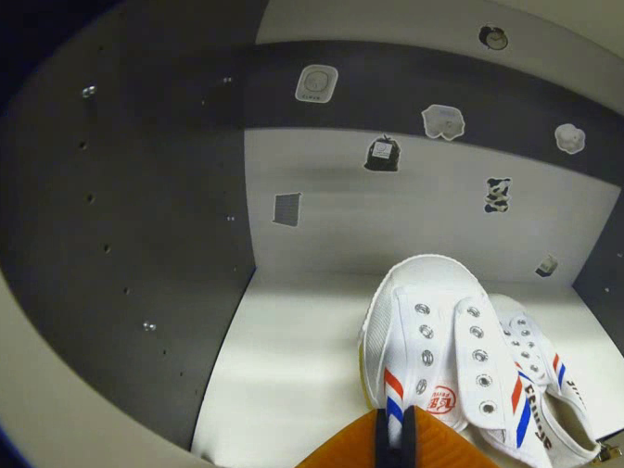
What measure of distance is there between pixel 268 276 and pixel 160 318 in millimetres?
213

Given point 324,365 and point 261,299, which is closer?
point 324,365

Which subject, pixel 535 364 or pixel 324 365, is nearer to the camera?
pixel 535 364

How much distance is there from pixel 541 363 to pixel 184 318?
0.306 m

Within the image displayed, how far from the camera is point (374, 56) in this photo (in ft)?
0.748

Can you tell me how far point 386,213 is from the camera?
33.3 cm

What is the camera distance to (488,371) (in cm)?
11.8

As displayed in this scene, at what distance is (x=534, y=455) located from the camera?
0.070 meters

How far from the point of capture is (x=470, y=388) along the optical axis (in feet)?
0.365

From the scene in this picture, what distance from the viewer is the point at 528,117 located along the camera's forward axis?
0.229 m

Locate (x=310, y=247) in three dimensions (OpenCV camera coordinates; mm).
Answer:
(-3, 20, 374)

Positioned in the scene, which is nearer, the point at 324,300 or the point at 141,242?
the point at 141,242

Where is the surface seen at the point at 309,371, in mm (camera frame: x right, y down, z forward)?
(-9, 141, 248)

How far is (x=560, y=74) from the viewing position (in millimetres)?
186

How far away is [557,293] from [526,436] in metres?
0.356

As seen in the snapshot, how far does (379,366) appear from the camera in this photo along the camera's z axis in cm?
13.9

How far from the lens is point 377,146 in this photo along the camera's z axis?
286 millimetres

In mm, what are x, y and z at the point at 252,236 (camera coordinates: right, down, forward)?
(-76, 2, 372)

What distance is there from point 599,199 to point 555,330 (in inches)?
8.59

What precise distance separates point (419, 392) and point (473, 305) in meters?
0.076

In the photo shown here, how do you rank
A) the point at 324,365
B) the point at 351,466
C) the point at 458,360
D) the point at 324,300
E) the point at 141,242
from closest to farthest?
the point at 351,466 → the point at 458,360 → the point at 141,242 → the point at 324,365 → the point at 324,300

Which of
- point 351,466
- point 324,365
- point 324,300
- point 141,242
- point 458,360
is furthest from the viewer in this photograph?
point 324,300

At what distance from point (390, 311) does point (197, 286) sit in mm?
171
